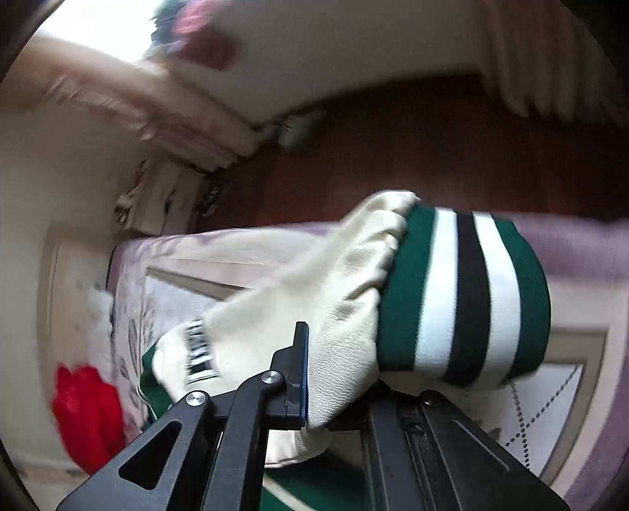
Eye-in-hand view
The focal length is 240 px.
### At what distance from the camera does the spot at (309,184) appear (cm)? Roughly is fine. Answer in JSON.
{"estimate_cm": 85}

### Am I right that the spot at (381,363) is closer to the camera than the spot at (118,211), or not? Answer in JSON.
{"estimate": true}

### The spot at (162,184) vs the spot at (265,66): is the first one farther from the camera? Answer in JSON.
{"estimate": true}

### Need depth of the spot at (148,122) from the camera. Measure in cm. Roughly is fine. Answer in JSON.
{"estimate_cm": 76}

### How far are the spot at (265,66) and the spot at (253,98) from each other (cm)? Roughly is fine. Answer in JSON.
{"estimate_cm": 23}

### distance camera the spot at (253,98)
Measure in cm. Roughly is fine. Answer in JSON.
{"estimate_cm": 92}

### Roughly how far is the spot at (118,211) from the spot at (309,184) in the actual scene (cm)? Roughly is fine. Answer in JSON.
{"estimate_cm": 126}

